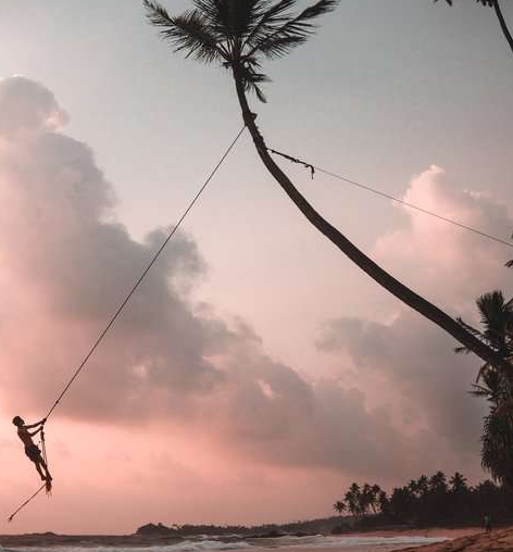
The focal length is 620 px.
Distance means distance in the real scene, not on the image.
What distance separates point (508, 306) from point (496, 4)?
2629cm

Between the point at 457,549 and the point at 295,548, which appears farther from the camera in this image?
the point at 295,548

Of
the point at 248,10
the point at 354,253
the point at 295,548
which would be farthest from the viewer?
the point at 295,548

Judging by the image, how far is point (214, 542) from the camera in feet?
157

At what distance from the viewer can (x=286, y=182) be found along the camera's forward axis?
10.8 metres

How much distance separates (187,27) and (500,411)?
10938mm

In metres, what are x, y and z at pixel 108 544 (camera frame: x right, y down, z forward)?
(-13.33, 24.13, 56.30)

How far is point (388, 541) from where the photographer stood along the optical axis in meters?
51.5

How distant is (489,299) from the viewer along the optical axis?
39608 millimetres

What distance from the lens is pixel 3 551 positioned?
129 ft

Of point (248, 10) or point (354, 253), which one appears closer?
point (354, 253)

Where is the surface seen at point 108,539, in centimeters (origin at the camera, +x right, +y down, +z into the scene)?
(-1738, 3081, 7335)

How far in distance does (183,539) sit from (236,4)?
68.2m

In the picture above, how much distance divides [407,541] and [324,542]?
7.39 m

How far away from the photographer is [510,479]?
23161 millimetres

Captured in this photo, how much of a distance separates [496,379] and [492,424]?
12.2 meters

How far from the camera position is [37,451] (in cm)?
1276

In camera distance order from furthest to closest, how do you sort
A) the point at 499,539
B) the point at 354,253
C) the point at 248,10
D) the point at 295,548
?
1. the point at 295,548
2. the point at 499,539
3. the point at 248,10
4. the point at 354,253

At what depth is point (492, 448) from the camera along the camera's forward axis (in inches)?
905

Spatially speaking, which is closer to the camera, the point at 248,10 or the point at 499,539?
the point at 248,10

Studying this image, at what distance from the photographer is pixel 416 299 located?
8.47 metres

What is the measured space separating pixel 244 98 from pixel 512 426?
50.7ft

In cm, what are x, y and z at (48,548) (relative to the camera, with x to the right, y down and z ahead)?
(-1559, 2037, 4686)
